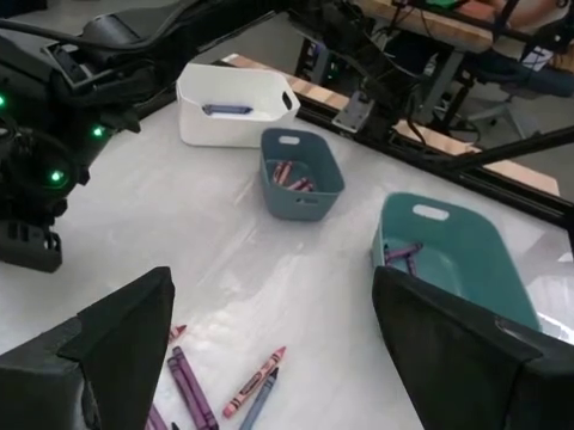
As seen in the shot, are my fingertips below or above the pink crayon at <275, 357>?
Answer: above
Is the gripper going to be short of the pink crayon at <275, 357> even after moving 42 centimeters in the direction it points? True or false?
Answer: false
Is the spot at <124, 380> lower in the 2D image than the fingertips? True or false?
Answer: true
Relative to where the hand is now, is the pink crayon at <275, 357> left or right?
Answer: right
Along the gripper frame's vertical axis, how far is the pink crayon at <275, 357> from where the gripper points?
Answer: down by 21.0 centimeters
